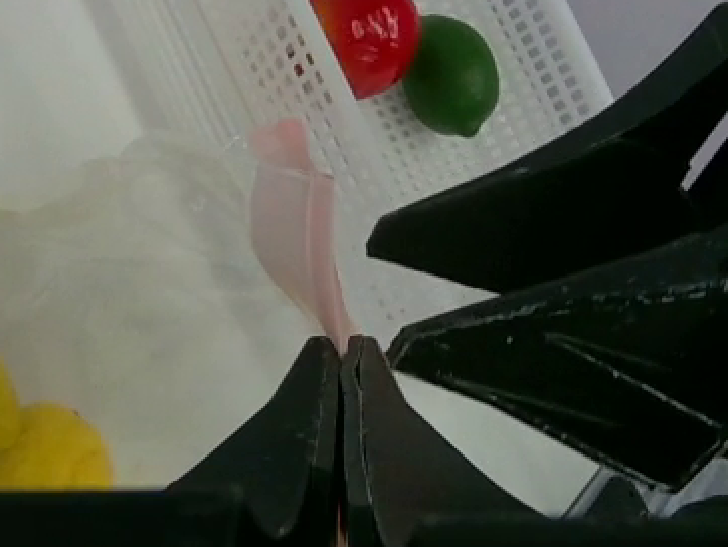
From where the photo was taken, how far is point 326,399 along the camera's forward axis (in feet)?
0.363

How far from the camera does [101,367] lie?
35.9 centimetres

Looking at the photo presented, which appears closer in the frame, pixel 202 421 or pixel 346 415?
pixel 346 415

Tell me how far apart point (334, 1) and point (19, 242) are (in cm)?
23.4

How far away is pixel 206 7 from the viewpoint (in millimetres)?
450

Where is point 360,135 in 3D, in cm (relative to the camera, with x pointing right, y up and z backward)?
(-0.2, 6.5, -36.8)

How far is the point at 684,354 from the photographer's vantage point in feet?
0.606

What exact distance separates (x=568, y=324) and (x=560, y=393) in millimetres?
22

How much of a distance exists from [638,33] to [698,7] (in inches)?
2.04

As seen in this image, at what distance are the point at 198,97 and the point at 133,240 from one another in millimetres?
101

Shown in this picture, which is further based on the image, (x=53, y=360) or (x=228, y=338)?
(x=228, y=338)

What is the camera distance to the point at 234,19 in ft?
1.398

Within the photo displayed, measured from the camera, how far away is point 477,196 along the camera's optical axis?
22.1 cm

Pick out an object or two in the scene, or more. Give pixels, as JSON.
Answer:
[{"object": "pink zip strip", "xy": [286, 204]}]

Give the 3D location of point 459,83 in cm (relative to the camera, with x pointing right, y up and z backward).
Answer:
(6.2, 12.4, -51.3)

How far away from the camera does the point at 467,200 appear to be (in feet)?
0.725

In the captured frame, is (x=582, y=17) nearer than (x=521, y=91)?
No

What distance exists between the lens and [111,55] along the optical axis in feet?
1.353
